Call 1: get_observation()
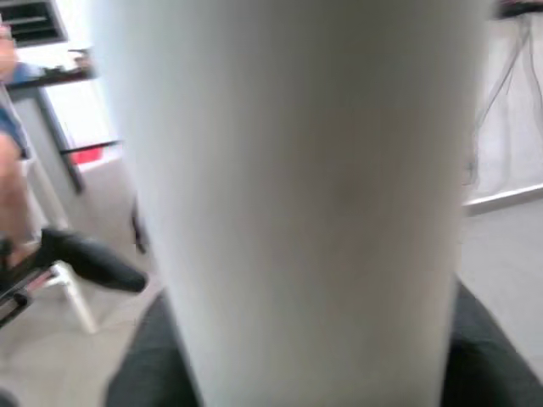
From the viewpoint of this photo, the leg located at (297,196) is 2.0 inches away.
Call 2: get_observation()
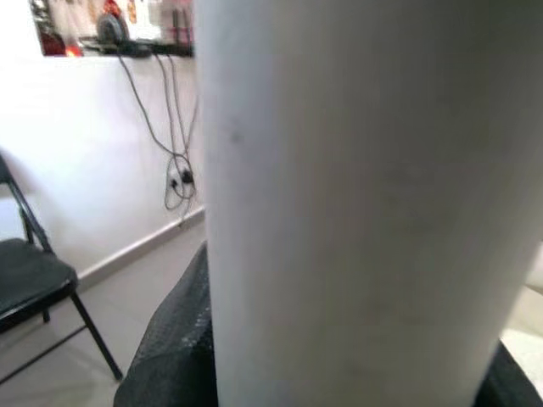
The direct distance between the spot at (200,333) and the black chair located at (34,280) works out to 38.4 inches.
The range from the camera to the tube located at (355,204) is 2.1 inches.
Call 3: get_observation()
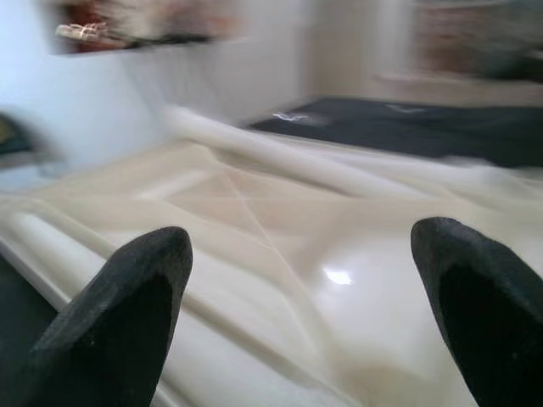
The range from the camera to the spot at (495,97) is 32.7 inches.
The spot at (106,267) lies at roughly 2.8 inches from the camera.
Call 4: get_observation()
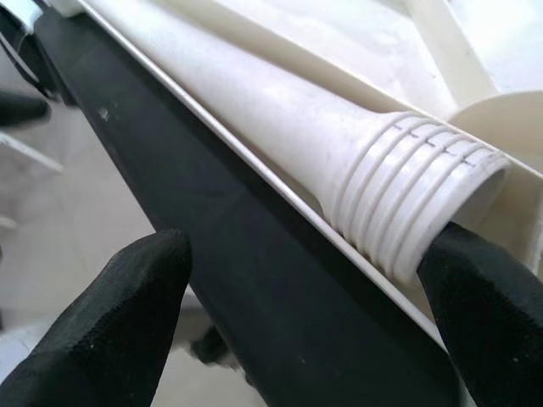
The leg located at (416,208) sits 3.1 inches from the camera.
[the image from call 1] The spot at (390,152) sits 1.9 inches from the camera.
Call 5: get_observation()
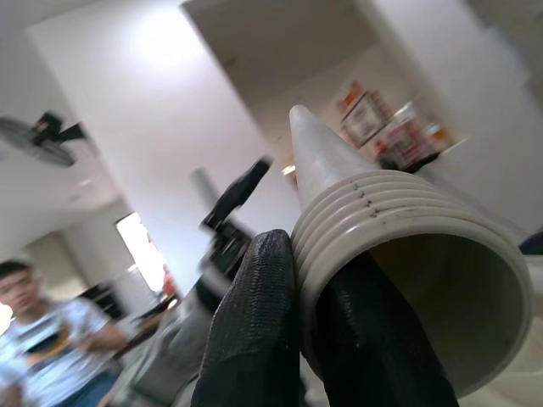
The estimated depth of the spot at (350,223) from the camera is 2.7 inches.
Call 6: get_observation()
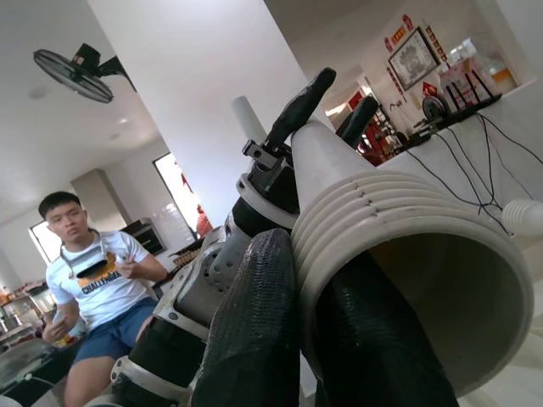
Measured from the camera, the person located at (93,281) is 55.1 inches away.
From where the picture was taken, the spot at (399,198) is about 2.8 inches away.
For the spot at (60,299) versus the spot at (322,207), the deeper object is the spot at (60,299).
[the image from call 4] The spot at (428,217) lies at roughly 3.1 inches from the camera.
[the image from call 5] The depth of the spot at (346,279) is 2.5 inches.
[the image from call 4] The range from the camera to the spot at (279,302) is 5.8 inches.
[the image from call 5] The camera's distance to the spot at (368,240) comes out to 2.5 inches.
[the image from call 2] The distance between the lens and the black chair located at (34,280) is 32.9 inches.
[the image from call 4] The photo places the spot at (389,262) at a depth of 3.5 inches.
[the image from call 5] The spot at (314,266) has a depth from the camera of 2.7 inches.
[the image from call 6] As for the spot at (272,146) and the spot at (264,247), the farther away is the spot at (272,146).
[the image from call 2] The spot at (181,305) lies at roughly 2.7 inches from the camera.
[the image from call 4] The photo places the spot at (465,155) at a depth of 3.1 inches.
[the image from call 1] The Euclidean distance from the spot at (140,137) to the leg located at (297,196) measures 1.1 inches.
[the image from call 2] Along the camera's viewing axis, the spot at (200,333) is 2.6 inches out.
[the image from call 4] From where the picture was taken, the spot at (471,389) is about 2.9 inches away.
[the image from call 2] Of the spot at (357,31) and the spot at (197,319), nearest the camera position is the spot at (357,31).
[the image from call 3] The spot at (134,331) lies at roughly 2.6 inches from the camera.
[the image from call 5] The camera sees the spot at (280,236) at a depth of 3.1 inches.
